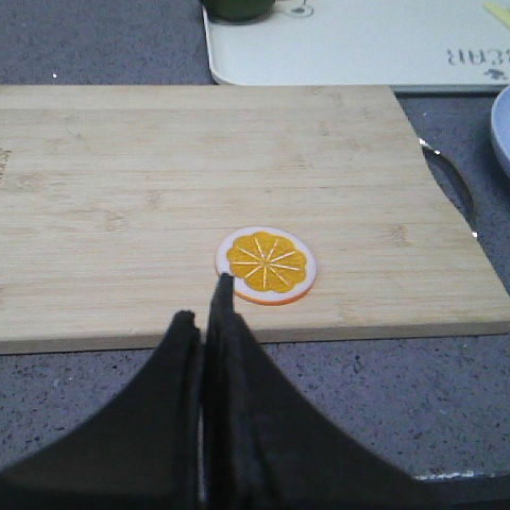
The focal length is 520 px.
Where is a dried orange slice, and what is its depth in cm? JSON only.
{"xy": [272, 265], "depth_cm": 29.9}
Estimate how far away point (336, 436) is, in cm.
6.8
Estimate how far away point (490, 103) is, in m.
0.471
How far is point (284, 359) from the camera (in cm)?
27.8
